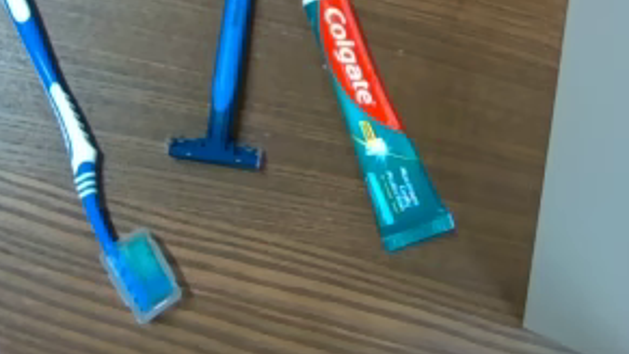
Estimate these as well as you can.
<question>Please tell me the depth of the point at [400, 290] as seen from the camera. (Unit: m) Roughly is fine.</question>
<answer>around 0.34 m</answer>
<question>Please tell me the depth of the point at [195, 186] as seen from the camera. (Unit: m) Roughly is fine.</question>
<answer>around 0.33 m</answer>
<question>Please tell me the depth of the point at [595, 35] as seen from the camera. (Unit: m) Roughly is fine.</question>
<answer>around 0.32 m</answer>
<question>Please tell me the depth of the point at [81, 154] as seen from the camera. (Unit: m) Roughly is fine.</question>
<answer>around 0.31 m</answer>
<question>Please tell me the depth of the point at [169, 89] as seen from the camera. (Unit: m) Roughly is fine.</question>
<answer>around 0.32 m</answer>
